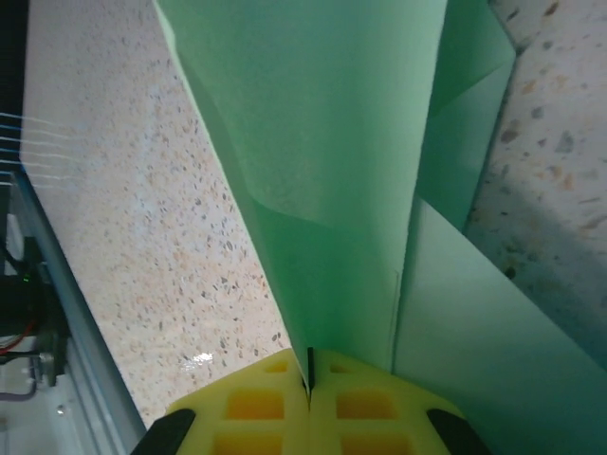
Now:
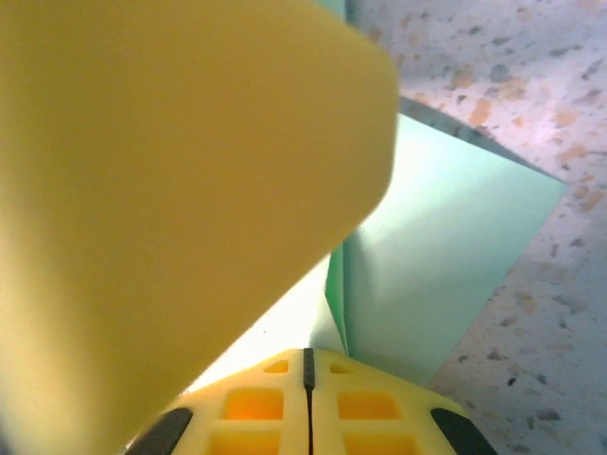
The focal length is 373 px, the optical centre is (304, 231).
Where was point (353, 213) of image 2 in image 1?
moved
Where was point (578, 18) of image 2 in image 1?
out of view
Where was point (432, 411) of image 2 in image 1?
on the gripper
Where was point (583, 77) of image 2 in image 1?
out of view
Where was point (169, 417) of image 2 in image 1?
on the gripper
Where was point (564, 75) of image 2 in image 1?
out of view
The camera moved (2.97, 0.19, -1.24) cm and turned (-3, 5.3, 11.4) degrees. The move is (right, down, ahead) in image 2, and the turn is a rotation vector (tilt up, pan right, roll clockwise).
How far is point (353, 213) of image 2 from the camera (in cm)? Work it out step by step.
In image 1: it moved, so can't triangulate
Depth ≈ 3.6 cm
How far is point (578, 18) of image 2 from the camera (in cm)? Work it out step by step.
In image 1: out of view, so can't triangulate
Depth ≈ 5.4 cm
